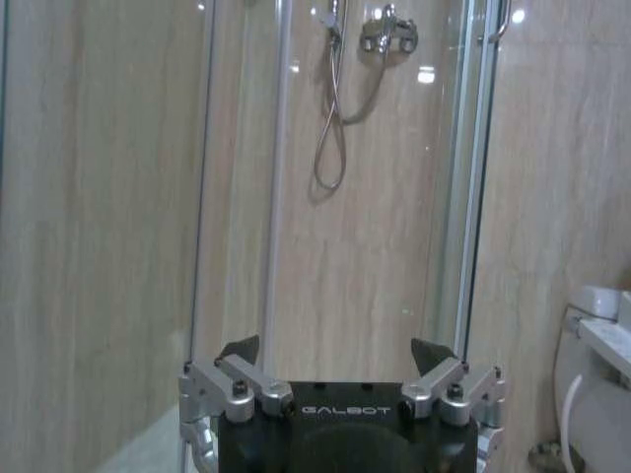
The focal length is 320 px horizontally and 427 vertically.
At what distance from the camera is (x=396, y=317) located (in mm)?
1165

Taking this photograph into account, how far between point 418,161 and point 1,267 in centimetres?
110.7

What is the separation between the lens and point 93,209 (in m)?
0.51

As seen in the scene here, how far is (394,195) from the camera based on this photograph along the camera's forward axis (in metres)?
1.17

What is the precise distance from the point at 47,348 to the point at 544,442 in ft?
4.55

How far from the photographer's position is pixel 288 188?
1.24 meters

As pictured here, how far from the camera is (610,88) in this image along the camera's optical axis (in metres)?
1.06

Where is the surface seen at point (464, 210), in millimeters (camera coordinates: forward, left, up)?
(775, -346, 50)

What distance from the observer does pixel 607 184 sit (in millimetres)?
1061

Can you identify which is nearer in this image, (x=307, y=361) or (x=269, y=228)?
(x=269, y=228)

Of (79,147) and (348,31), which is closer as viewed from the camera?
(79,147)

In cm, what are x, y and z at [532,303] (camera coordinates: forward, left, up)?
(109.4, -72.1, -16.7)

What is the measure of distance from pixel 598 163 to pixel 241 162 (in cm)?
125.0

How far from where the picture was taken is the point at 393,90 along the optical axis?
1.18 meters

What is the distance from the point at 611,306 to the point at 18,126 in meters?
1.39

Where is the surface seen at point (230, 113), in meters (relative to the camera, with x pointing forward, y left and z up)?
(1.226, 0.346, 0.354)

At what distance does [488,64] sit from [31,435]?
1076mm

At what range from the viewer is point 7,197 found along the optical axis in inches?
20.44

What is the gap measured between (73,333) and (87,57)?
1.119ft

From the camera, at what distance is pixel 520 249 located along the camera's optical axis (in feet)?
3.62
